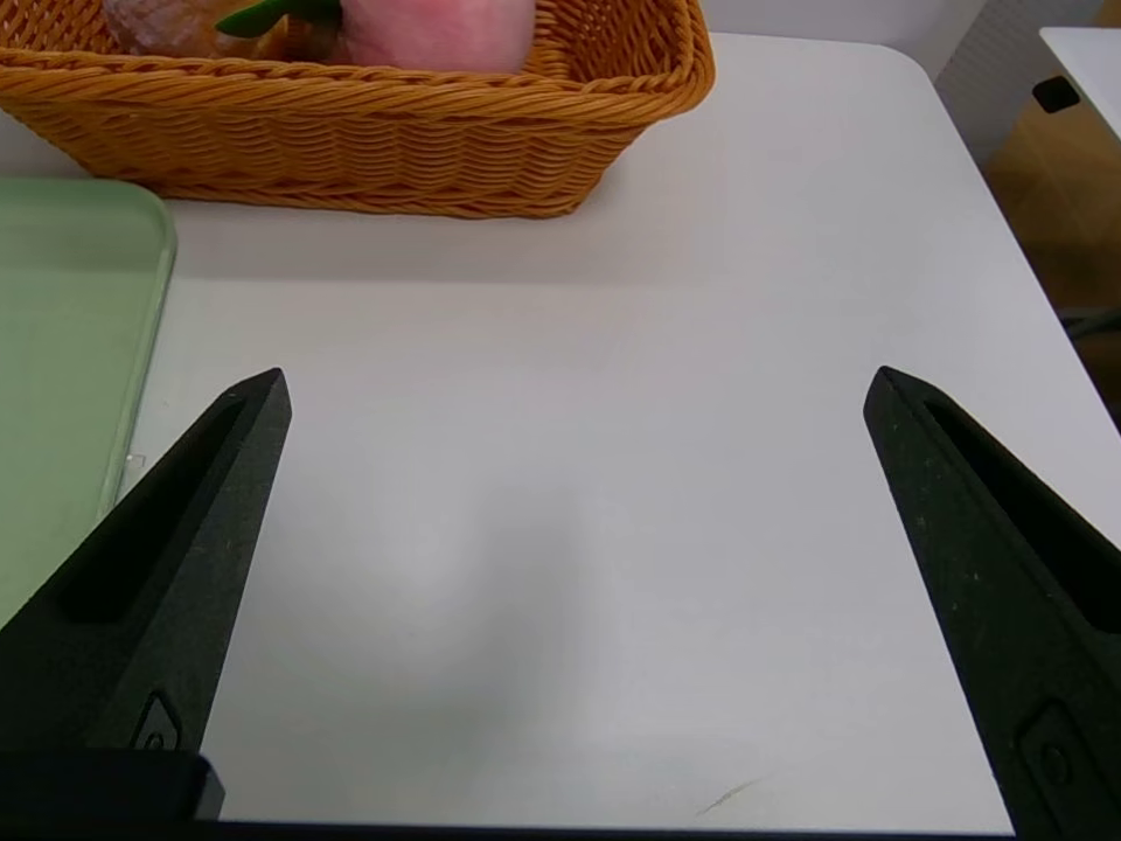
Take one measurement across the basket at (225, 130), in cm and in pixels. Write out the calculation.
Real size: about 24.9 cm
Opposite edges: (1, 108), (690, 108)
Size in pixels = 690 - 1 = 689 px
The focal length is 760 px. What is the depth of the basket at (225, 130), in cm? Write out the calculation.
Depth = focal length * real size / size in pixels = 760 * 24.9 / 689 = 27.5 cm
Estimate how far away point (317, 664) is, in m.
0.240
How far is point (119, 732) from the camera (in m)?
0.069
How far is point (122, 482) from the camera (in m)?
0.267
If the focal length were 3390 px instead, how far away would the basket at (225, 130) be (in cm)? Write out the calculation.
Depth = focal length * real size / size in pixels = 3390 * 24.9 / 689 = 122.5 cm
